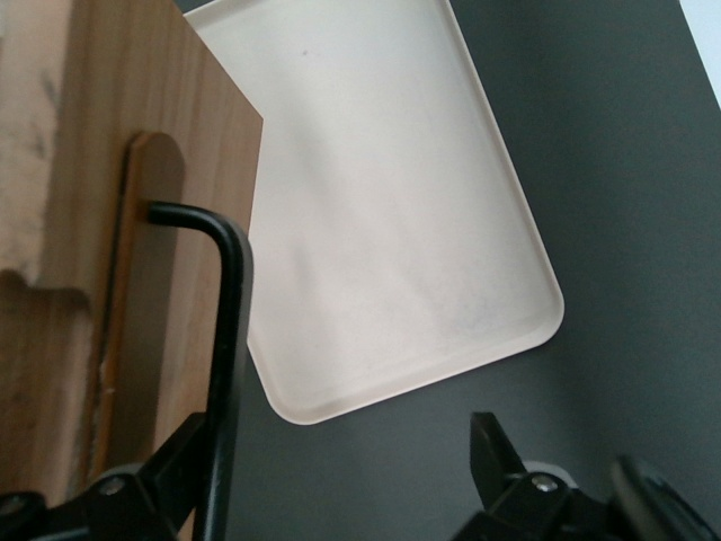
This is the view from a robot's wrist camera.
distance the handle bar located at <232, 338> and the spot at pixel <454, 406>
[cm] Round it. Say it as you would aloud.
Thirty centimetres
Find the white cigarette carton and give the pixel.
Not in view
